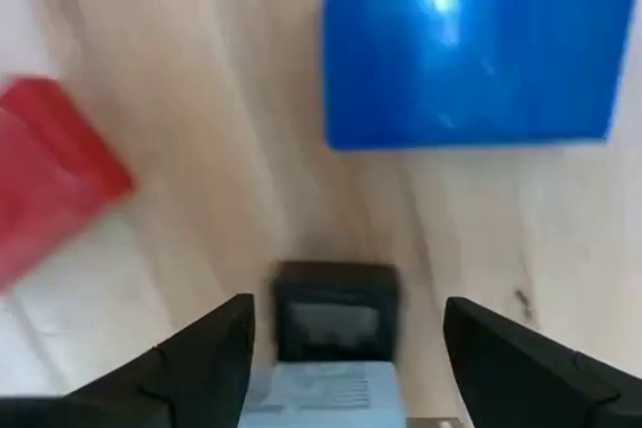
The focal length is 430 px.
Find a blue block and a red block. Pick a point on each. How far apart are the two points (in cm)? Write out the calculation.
Blue block: pixel (452, 71), depth ≈ 8.8 cm
Red block: pixel (15, 180), depth ≈ 10.2 cm
Gap across the image ≈ 10.3 cm
Depth gap = 10.2 - 8.8 = 1.4 cm
Distance = √(gap across the image² + depth gap²) = √(10.3² + 1.4²) = 10.4 cm
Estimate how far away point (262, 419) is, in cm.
9.1
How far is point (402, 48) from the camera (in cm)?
8.7
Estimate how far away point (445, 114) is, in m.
0.09
